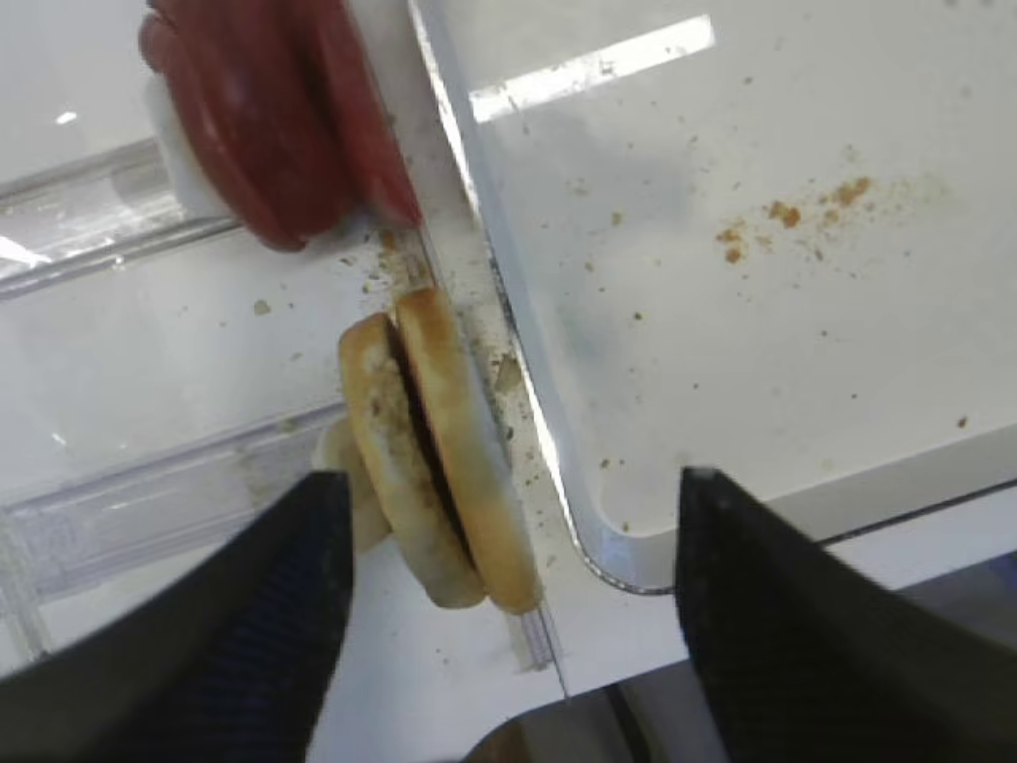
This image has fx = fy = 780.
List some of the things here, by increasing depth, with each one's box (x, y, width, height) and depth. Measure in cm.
toasted bread slice: [396, 289, 144, 325]; 17.8 cm
toasted bread slice: [338, 313, 147, 296]; 19.0 cm
red sausage: [289, 0, 134, 227]; 20.3 cm
red sausage: [140, 14, 162, 236]; 20.3 cm
red sausage: [153, 0, 205, 245]; 20.5 cm
toasted bread slice: [311, 418, 80, 135]; 21.5 cm
white tray: [413, 0, 604, 593]; 27.3 cm

